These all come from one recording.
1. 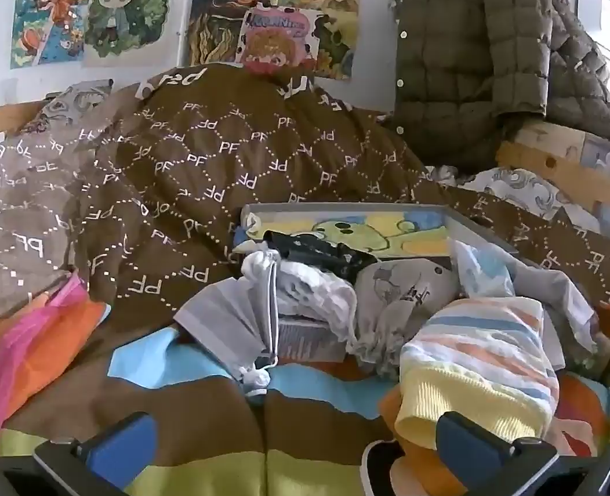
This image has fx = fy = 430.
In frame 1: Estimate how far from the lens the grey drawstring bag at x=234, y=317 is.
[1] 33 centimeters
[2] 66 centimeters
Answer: [1] 33 centimeters
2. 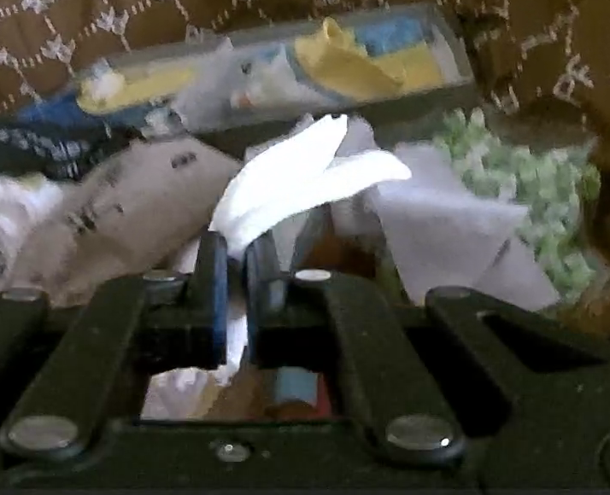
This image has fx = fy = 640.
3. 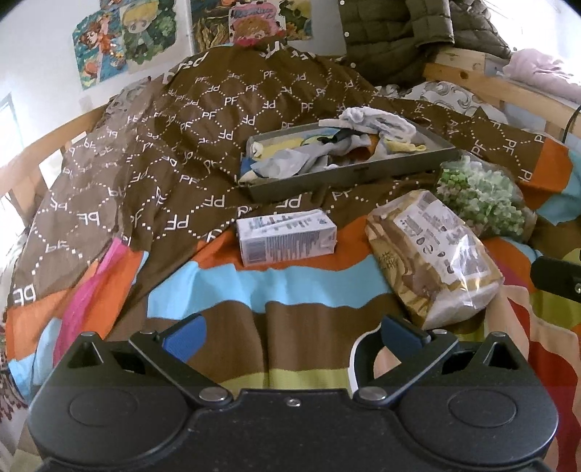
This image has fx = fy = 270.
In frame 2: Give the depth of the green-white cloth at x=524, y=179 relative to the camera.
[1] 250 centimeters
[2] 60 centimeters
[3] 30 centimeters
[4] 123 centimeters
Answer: [3] 30 centimeters
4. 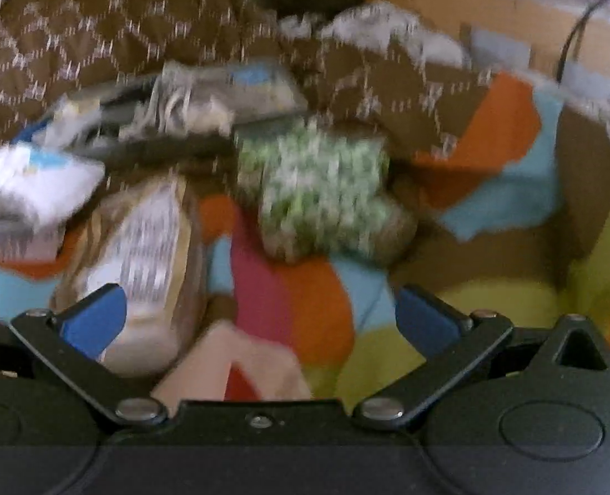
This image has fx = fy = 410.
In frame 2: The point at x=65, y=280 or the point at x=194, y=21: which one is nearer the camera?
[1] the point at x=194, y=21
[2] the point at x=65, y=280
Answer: [2] the point at x=65, y=280
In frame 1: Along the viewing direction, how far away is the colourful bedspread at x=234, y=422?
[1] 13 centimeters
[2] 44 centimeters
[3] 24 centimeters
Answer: [3] 24 centimeters
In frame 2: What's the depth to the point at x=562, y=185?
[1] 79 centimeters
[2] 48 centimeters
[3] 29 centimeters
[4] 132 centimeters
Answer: [3] 29 centimeters
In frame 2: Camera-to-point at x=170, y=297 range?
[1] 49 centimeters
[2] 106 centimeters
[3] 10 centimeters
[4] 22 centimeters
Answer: [3] 10 centimeters
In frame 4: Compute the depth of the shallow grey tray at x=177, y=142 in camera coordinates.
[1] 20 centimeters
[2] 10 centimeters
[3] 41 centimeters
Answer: [3] 41 centimeters
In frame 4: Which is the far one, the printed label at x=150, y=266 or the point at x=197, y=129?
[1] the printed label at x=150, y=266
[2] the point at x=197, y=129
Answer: [2] the point at x=197, y=129
